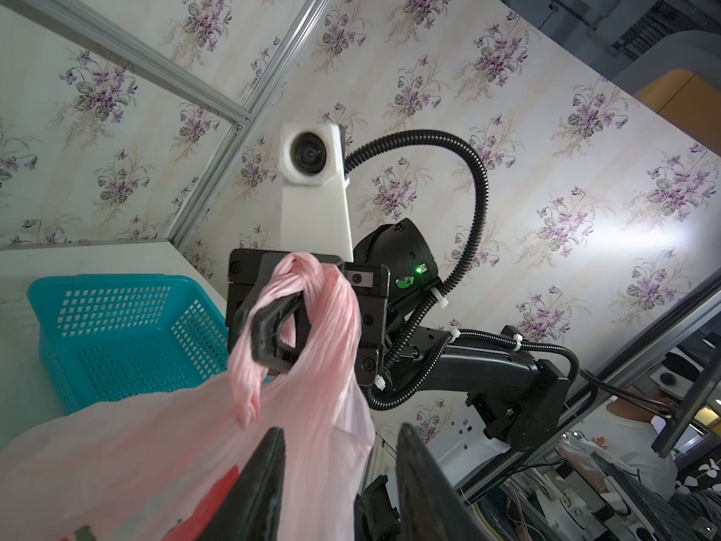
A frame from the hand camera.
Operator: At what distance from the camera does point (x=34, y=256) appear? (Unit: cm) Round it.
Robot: Maybe 51 centimeters.
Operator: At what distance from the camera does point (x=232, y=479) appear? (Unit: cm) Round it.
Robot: Maybe 9 centimeters.
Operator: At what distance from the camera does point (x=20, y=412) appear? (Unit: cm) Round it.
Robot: Maybe 35 centimeters.
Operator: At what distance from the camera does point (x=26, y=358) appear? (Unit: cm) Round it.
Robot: Maybe 39 centimeters.
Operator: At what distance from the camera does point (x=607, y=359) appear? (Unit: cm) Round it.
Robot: Maybe 74 centimeters.
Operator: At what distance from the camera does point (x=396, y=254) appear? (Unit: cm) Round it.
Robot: Maybe 26 centimeters.
